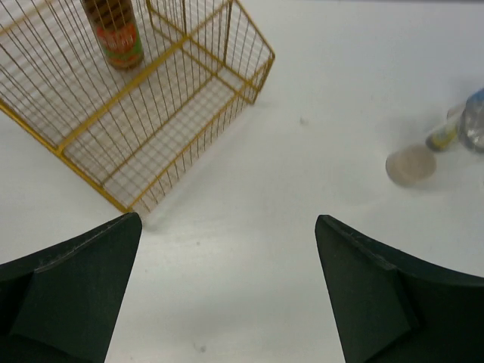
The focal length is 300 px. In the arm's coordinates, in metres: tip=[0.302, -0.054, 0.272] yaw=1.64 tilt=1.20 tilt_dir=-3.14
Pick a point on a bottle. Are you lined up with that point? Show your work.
Bottle: at (111, 17)
Spot straight below the gripper: (203, 258)
Offset right in the image ≈ -0.118 m
Offset up in the image ≈ 0.250 m
Image right, in the arm's axes = (cos(yaw), sin(yaw)) = (cos(1.64), sin(1.64)) = (-0.069, 0.998)
Image up, in the arm's axes = (-sin(yaw), cos(yaw)) = (-0.998, -0.069)
Move = offset right × image right + offset up × image up = -0.118 × (-0.069, 0.998) + 0.250 × (-0.998, -0.069) = (-0.241, -0.135) m
New position = tip + move = (0.302, -0.054) + (-0.241, -0.135) = (0.061, -0.189) m
Length of the move = √((-0.241)² + (-0.135)²) = 0.276 m
Lined up (within 0.02 m)? 0.276 ≥ 0.02, so no
